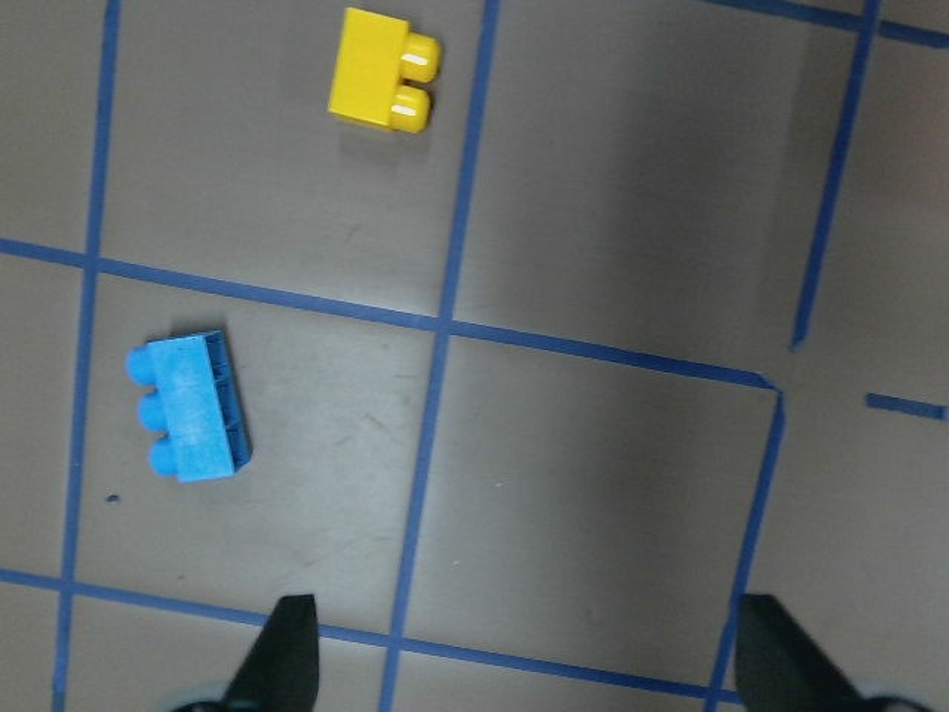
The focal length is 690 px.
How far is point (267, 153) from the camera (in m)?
0.454
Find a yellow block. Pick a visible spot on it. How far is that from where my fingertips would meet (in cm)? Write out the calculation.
Where the fingertips would meet: pixel (531, 605), depth ≈ 16.0 cm
Yellow block: pixel (380, 55), depth ≈ 41.6 cm
Forward = object depth − fingertip depth = 41.6 − 16.0 = 25.6 cm
Right of the fingertips ≈ -7.2 cm
Down from the fingertips ≈ -24.1 cm
Straight-line distance = √(forward² + right² + down²) = √(25.6² + (-7.2)² + (-24.1)²) = 35.9 cm
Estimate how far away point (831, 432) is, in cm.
48.4
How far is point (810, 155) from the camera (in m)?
0.455
